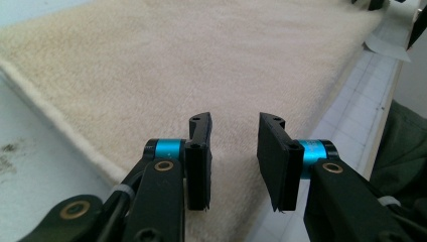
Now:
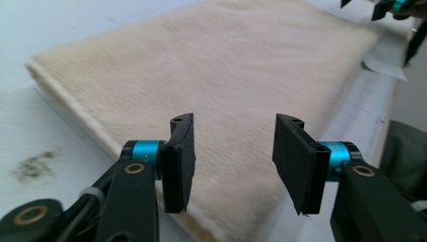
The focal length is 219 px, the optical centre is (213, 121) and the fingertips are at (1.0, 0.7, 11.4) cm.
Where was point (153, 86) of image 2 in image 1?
[128, 69]
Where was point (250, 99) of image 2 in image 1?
[239, 83]
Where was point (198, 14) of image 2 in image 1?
out of view
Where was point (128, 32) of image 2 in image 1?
[101, 7]
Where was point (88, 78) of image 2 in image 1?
[49, 60]
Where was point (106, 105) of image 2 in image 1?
[70, 91]
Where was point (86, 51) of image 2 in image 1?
[48, 29]
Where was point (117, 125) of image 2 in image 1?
[82, 115]
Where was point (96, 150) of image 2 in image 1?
[65, 142]
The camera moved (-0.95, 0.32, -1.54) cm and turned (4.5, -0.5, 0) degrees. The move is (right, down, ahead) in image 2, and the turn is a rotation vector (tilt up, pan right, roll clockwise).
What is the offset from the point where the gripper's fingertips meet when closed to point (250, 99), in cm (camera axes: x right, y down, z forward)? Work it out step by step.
Match in image 1: (239, 83)
Lens distortion: small
Without the rotation = (239, 83) rotated by (-4.5, 0.5, 0) degrees = (241, 100)
Shift in x = 241 − 250 = -9 px, too small to triangulate
Estimated depth ≈ 19.6 cm
Right of the camera = (x − centre x) × depth ÷ focal length = (250 − 213) × 19.6 ÷ 219 = 3.3 cm
Down from the camera = (y − centre y) × depth ÷ focal length = (99 − 121) × 19.6 ÷ 219 = -2.0 cm
Offset = (right, down, depth) − fingertips = (3.3, -2.0, 19.6) − (1.0, 0.7, 11.4) = (2.3, -2.7, 8.2) cm
Would closing now pinch that exact spot? no
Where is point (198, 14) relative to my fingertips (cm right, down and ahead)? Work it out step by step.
Match in image 1: out of view, so can't triangulate
Estimated depth ≈ 26.5 cm
Right of the camera = (x − centre x) × depth ÷ focal length = (198 − 213) × 26.5 ÷ 219 = -1.8 cm
Down from the camera = (y − centre y) × depth ÷ focal length = (14 − 121) × 26.5 ÷ 219 = -12.9 cm
Offset = (right, down, depth) − fingertips = (-1.8, -12.9, 26.5) − (1.0, 0.7, 11.4) = (-2.8, -13.6, 15.1) cm
Would closing now pinch that exact spot? no
